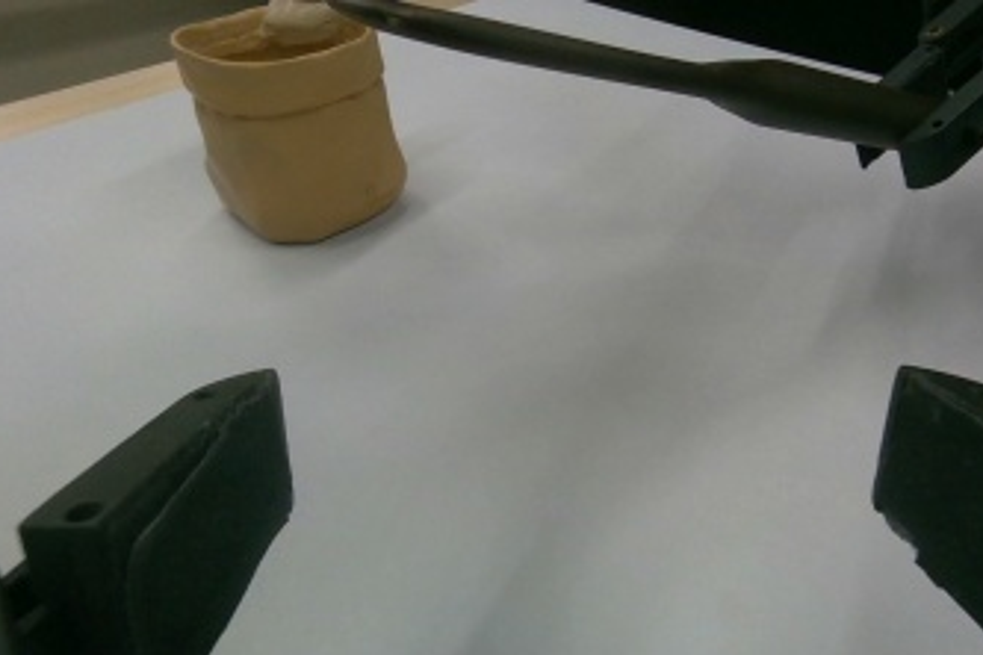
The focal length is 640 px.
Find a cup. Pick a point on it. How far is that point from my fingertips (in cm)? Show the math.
Where the fingertips would meet: pixel (572, 396), depth ≈ 11.4 cm
Cup: pixel (293, 125), depth ≈ 24.0 cm
Ahead = object depth - fingertip depth = 24.0 - 11.4 = 12.6 cm
Right of the fingertips ≈ -9.4 cm
Down from the fingertips ≈ -9.4 cm
Distance = √(ahead² + right² + down²) = √(12.6² + (-9.4)² + (-9.4)²) = 18.3 cm
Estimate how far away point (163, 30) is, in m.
1.389
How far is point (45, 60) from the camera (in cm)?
123.9
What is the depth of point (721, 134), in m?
0.386
